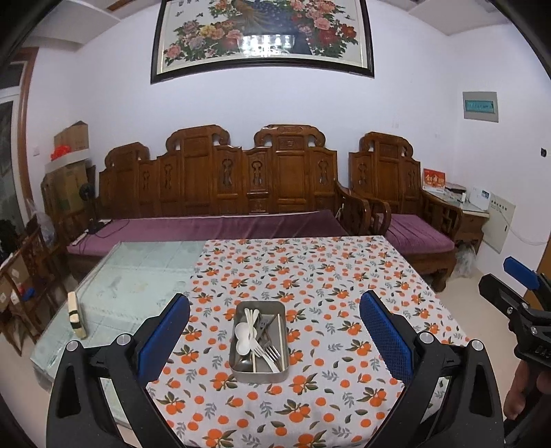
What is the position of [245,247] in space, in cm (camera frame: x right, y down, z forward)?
(-12.3, 5.4, 87.4)

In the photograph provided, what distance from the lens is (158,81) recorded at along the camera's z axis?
118.3cm

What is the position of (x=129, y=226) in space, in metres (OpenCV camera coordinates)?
(-1.118, -0.059, 1.352)

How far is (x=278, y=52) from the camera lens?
1.152 meters

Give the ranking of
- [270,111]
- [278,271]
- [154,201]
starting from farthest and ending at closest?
[154,201] > [270,111] > [278,271]

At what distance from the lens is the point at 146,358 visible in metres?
0.060

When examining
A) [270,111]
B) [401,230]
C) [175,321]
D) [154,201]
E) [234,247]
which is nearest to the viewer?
[175,321]

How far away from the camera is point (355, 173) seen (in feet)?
4.945

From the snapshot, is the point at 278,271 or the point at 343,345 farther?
the point at 278,271

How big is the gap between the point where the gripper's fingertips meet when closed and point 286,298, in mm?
500

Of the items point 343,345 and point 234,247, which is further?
point 234,247

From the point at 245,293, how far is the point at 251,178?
1.049 m

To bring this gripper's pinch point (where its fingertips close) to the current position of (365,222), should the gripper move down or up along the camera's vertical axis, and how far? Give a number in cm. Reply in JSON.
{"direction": "up", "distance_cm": 9.4}

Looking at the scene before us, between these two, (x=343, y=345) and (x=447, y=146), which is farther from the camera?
(x=447, y=146)

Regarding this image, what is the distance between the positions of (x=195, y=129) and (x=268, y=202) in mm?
799

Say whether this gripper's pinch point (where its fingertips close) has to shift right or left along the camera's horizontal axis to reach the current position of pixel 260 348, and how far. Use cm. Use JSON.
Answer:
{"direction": "left", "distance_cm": 3.1}

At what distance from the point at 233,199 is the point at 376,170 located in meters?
1.137

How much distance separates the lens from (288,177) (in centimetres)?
149.9

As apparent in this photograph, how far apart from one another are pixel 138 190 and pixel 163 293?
1.287 meters

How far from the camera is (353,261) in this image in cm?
77.3

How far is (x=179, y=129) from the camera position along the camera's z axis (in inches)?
54.61

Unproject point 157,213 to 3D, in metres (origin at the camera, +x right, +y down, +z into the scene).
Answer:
(-0.954, -0.171, 1.521)

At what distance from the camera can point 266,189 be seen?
1.513 meters

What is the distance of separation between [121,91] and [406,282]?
238.6cm

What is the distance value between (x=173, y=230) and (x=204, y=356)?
1046 mm

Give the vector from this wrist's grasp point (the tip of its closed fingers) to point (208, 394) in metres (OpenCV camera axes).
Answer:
(-0.137, 0.294, 0.197)

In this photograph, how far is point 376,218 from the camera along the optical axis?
3.658 ft
